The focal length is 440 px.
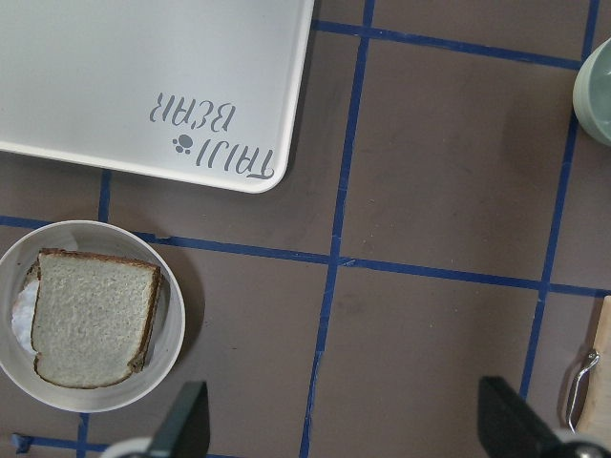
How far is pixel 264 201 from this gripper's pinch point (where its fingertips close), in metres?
0.324

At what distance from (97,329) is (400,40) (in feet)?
1.393

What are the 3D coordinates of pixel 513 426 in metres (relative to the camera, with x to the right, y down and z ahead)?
(0.056, 0.055, 0.121)

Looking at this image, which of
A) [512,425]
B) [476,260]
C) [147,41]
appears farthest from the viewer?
[476,260]

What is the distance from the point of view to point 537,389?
0.503 m

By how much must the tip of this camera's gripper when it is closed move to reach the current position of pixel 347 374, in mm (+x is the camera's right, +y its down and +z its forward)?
(29, 105, 330)

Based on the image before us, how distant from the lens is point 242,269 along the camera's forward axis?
47.3 centimetres

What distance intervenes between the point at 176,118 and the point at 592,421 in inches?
22.24

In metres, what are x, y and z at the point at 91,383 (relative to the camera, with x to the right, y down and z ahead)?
(-0.222, 0.159, 0.444)

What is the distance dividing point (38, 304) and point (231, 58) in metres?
0.306

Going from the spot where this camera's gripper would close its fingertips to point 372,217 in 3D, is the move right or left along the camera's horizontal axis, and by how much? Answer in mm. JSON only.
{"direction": "right", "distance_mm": 55}

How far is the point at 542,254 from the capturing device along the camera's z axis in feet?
1.595

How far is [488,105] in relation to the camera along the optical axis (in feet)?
1.531

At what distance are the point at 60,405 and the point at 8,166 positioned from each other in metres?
0.254

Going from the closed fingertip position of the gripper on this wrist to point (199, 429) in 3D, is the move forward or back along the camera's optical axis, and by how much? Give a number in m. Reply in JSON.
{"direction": "back", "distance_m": 0.027}

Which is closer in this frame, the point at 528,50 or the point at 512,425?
the point at 512,425

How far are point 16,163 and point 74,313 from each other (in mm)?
167

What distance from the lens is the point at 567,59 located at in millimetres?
465

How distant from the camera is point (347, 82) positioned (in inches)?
18.00

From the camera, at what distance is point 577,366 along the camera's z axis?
502 millimetres

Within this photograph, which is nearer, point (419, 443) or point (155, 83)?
point (155, 83)

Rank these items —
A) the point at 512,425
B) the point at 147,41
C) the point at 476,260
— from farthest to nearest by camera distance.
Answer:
the point at 476,260 → the point at 147,41 → the point at 512,425

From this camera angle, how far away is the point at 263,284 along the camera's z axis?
0.475 meters

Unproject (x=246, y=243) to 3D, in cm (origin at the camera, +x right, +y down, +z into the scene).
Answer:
(-6.8, 1.9, 47.0)

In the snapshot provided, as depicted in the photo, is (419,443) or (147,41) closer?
(147,41)

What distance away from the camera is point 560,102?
1.542 ft

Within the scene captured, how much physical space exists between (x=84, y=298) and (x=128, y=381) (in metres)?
0.108
